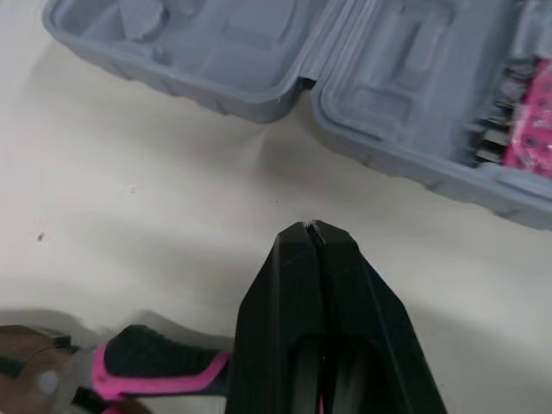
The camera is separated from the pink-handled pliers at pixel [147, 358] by 11 cm.
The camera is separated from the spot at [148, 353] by 11 cm.
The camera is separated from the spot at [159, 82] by 15 cm.
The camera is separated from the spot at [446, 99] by 13 cm.
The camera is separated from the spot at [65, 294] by 14 cm.
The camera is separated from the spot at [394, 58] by 14 cm.
